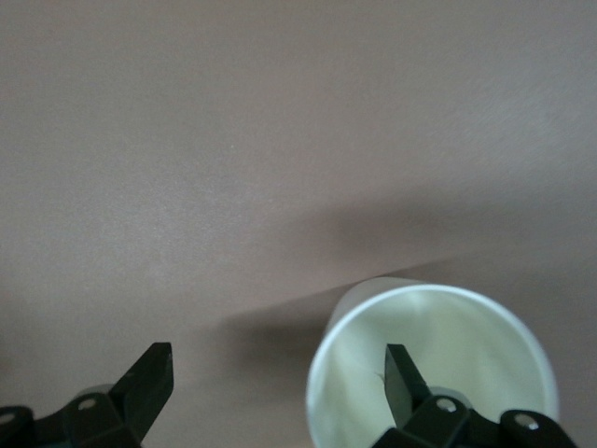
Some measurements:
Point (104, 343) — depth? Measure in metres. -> About 0.205 m.
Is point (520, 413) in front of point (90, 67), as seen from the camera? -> Yes.
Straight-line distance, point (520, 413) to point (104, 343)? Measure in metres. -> About 0.203 m.
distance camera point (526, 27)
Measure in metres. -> About 0.192 m.
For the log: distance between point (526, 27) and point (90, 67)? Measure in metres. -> About 0.241 m.
